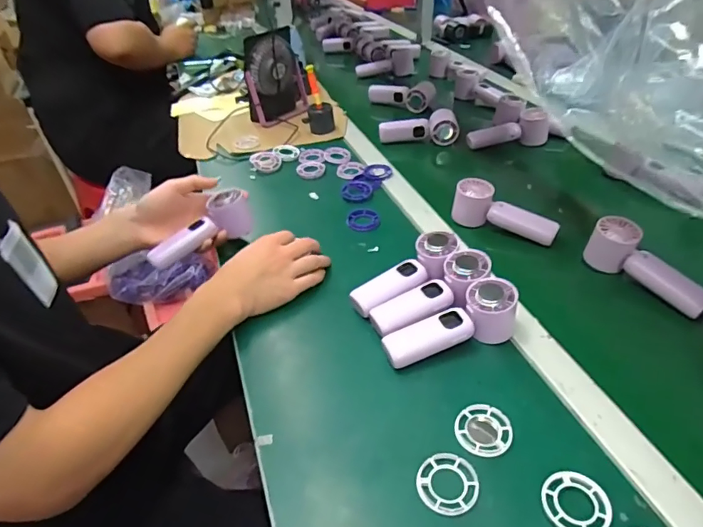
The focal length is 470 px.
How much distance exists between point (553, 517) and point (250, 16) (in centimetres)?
195.0

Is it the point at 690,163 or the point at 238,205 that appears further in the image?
the point at 238,205

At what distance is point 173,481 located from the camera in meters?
0.617

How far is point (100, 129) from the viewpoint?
4.827 ft

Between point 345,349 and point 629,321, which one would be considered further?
point 629,321

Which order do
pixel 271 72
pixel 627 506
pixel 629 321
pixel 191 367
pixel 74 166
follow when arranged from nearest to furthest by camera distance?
pixel 627 506
pixel 191 367
pixel 629 321
pixel 271 72
pixel 74 166

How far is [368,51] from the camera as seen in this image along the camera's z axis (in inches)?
55.73

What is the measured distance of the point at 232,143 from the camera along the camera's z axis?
39.66 inches

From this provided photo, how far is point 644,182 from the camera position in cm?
30.6

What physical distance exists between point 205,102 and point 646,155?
1.106 m

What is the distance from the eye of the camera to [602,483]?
40.0 centimetres

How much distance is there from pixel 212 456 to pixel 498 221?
2.359 ft

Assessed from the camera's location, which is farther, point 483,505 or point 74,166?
point 74,166

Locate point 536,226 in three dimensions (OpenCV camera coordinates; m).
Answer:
(0.265, -0.053, 0.674)

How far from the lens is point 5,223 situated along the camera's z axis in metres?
0.500

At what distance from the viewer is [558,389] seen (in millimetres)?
477

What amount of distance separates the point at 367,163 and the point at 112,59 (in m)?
0.856

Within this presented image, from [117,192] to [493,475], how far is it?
1.013 metres

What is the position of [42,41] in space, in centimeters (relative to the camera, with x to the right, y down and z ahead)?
(-87.3, -62.6, 134.9)

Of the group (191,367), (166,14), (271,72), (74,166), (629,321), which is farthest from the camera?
(166,14)

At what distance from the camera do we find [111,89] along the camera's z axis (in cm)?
142.6

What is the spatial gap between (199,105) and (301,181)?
0.489 m

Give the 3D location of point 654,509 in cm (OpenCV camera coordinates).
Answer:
(25.1, 20.3, 38.6)
